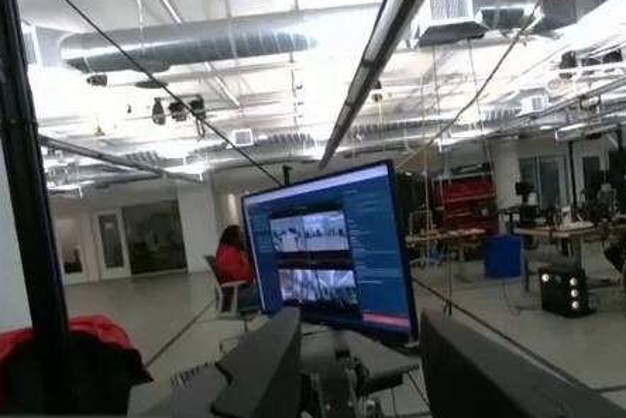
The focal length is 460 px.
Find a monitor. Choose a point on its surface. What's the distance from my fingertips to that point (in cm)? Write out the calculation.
Where the fingertips would meet: pixel (362, 326), depth ≈ 10.9 cm
Monitor: pixel (324, 233), depth ≈ 126.3 cm
Forward = object depth - fingertip depth = 126.3 - 10.9 = 115.4 cm
Right of the fingertips ≈ 0.9 cm
Down from the fingertips ≈ -5.8 cm
Straight-line distance = √(forward² + right² + down²) = √(115.4² + 0.9² + (-5.8)²) = 115.5 cm
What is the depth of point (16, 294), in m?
4.03
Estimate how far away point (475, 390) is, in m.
0.07
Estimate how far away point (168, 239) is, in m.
5.84
